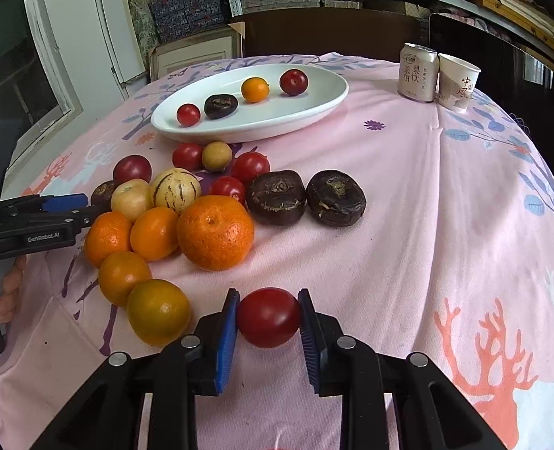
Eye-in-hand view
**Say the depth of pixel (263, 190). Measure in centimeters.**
about 16.7 centimeters

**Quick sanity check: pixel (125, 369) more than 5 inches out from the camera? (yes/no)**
no

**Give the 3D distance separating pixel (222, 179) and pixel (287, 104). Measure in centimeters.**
about 17.8 centimeters

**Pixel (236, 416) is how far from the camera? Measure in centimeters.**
about 9.3 centimeters

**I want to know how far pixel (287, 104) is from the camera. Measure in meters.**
about 0.291 meters

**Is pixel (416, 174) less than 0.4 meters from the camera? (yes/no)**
yes

